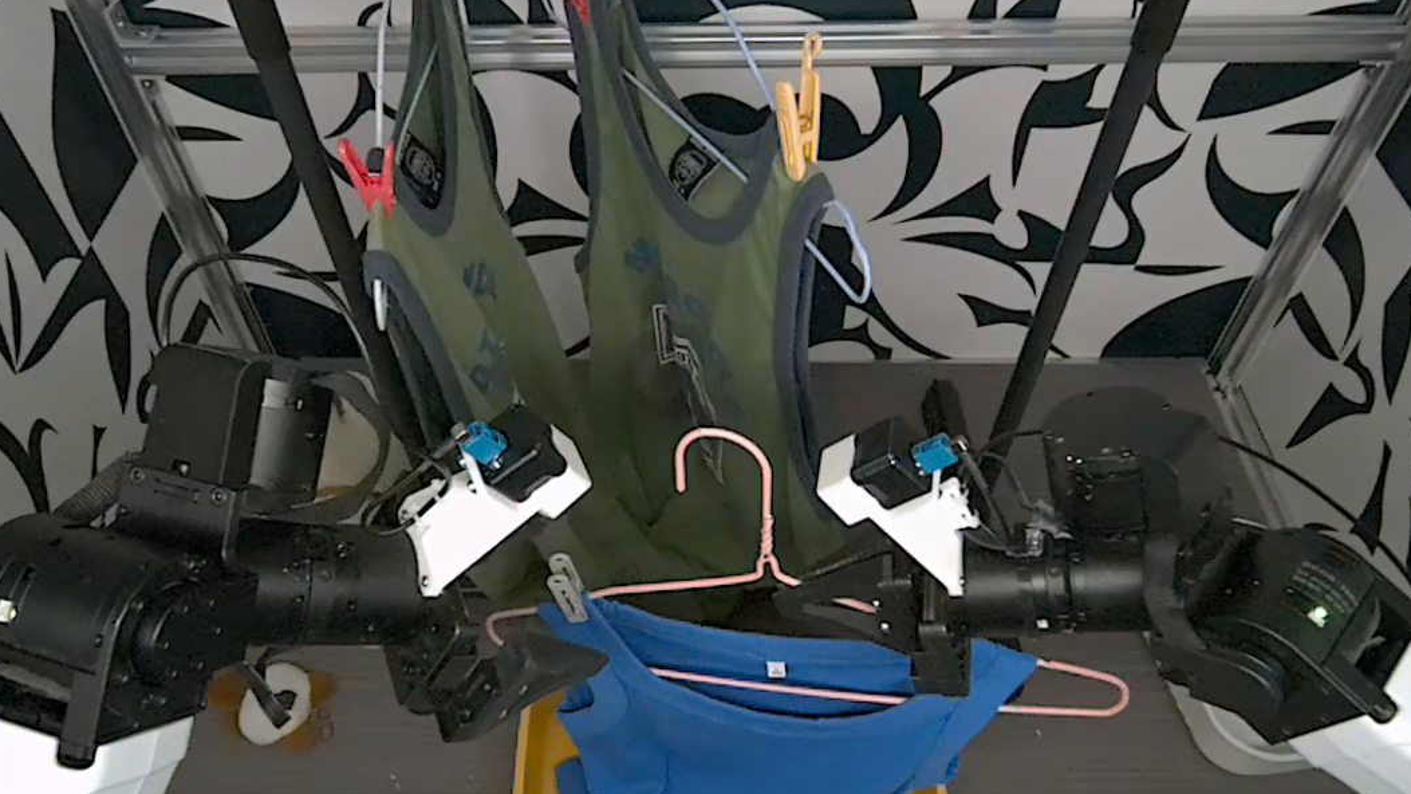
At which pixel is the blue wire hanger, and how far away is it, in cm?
(839, 242), 116.2 cm
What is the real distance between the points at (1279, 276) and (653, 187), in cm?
79.0
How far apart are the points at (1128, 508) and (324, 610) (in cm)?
35.5
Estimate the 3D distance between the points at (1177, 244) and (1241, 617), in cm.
85.6
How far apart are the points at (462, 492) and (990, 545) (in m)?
0.280
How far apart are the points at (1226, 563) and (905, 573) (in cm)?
14.6
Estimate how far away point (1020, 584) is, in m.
0.494
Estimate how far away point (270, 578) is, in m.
0.427
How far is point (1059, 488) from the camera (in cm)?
46.2
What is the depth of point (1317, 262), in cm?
111.5
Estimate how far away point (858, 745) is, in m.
0.638
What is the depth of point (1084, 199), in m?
0.750
